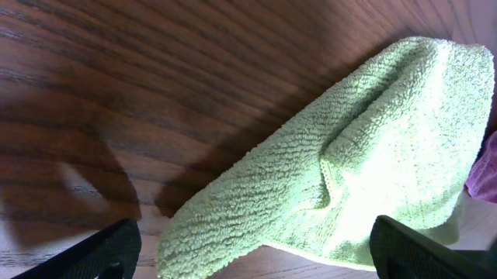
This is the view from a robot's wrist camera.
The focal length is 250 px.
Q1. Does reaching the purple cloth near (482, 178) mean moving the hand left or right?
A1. right

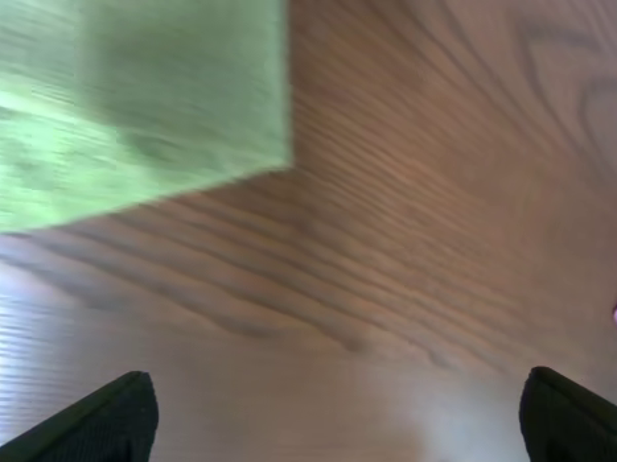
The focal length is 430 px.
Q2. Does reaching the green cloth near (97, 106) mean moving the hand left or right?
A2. left

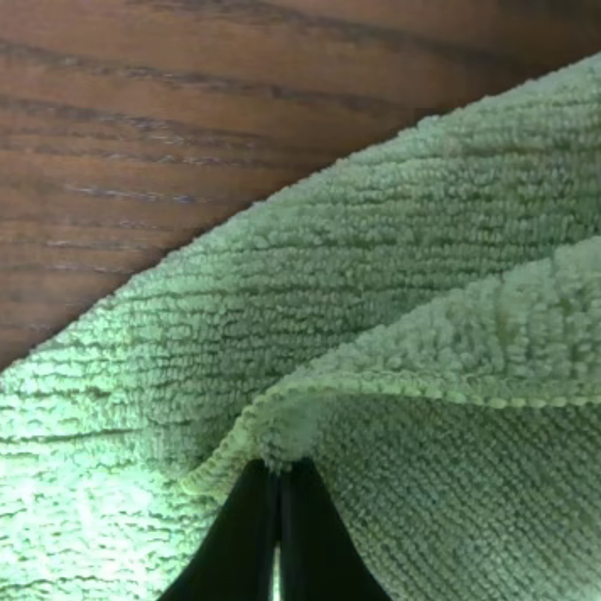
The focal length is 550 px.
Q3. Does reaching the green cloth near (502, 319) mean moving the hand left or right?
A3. right

